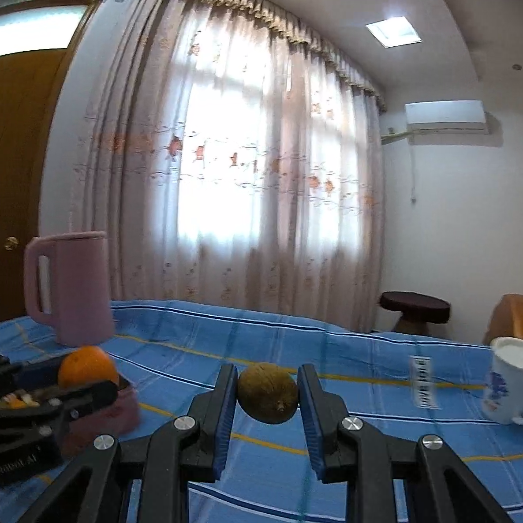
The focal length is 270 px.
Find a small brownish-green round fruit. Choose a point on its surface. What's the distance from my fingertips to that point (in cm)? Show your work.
Where the fingertips would meet: pixel (267, 376), depth: about 12.9 cm
Small brownish-green round fruit: pixel (267, 393), depth: about 10.6 cm
Ahead = object depth - fingertip depth = 10.6 - 12.9 = -2.3 cm
Right of the fingertips: about 0.0 cm
Down from the fingertips: about 0.1 cm
Distance = sqrt(ahead^2 + right^2 + down^2) = sqrt((-2.3)^2 + 0.0^2 + 0.1^2) = 2.3 cm
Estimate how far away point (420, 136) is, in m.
1.915
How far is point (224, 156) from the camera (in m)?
1.227
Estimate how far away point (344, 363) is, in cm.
38.7
